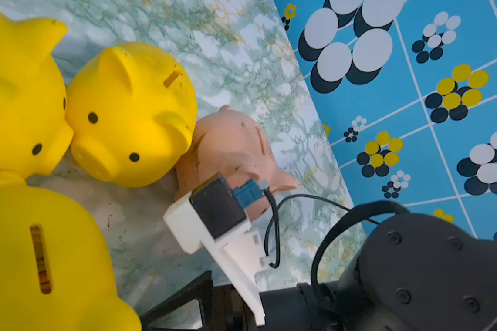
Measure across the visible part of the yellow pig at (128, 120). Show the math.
Physical size ≈ 10.2 cm
Edge pixels: (113, 182), (147, 44)
Size in pixels = √((147 − 113)² + (182 − 44)²) = 142 px
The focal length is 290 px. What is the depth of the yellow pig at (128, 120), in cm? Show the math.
Distance = focal length × physical size / size in pixels = 290 × 10.2 / 142 = 20.8 cm
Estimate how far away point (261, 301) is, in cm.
20.8
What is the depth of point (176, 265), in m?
0.301
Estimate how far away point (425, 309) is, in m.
0.130
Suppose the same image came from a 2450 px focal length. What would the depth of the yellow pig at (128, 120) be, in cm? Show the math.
Distance = focal length × physical size / size in pixels = 2450 × 10.2 / 142 = 176.0 cm
